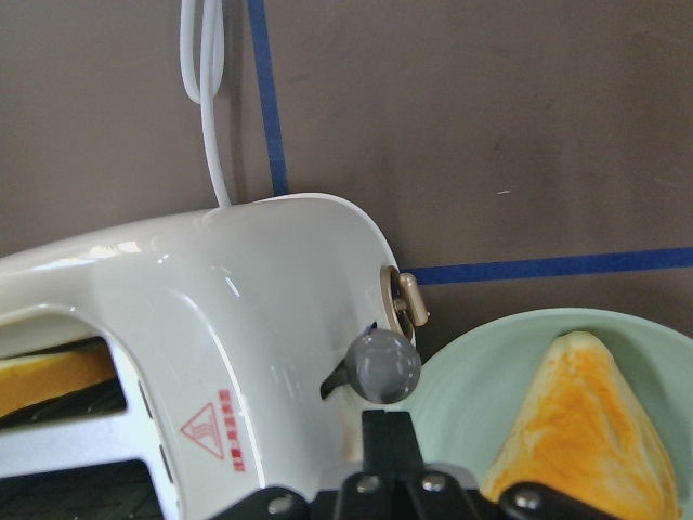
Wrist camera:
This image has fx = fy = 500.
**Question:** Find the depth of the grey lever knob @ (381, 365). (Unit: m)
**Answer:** ~0.156 m

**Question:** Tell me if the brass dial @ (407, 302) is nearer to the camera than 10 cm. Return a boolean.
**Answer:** False

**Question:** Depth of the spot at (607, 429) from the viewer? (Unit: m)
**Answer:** ~0.232 m

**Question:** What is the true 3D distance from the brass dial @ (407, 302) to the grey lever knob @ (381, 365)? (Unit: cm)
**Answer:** ~8.8 cm

